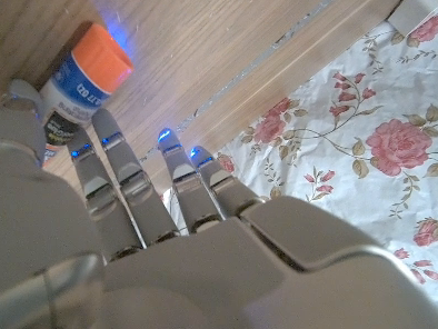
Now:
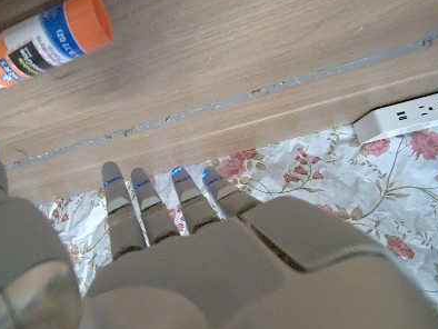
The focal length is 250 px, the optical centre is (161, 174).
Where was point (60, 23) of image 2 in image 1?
[77, 78]
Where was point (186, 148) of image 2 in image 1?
[217, 132]
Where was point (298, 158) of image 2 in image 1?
[338, 85]
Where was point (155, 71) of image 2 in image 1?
[174, 73]
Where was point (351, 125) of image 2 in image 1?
[386, 21]
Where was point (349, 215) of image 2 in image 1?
[424, 119]
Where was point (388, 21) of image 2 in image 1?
out of view
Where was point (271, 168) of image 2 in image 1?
[313, 109]
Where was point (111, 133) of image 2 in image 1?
[145, 154]
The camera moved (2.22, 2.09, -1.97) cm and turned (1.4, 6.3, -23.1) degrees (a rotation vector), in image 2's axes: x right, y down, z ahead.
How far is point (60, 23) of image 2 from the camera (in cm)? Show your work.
In image 1: (77, 78)
Lens distortion: small, but non-square pixels can throw off triangulation
Estimated depth ≈ 13.7 cm
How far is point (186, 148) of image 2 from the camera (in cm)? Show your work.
In image 1: (217, 132)
Lens distortion: small
Without the rotation = (217, 132) rotated by (-1.4, -6.3, 23.1) degrees = (200, 158)
Shift in x = 200 − 186 = 14 px
Pixels from centre = 200 − 161 = 39 px
Depth = (focal length × move right − pixels from centre × move ahead) ÷ shift = (250 × 2.22 − 39 × (-1.97)) ÷ 14 = (555 − (-76.83)) ÷ 14 = 631.83 ÷ 14 = 45.1 cm
